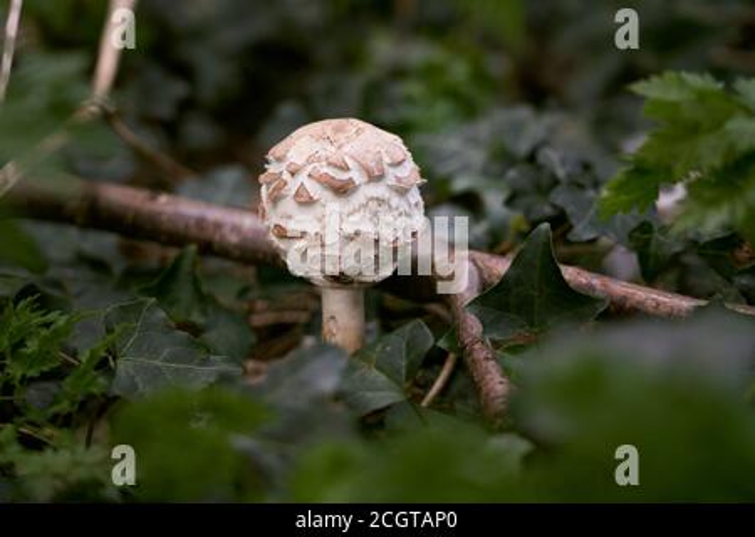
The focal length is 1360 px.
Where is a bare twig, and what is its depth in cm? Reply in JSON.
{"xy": [479, 353], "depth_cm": 47.3}
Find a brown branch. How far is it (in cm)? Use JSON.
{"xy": [150, 218], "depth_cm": 59.0}
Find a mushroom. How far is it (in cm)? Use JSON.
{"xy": [341, 213], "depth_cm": 47.2}
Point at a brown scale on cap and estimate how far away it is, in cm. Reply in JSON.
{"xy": [333, 182], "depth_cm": 46.6}
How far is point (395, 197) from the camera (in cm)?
47.8
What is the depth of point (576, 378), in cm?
33.5
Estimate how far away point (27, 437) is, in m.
0.47
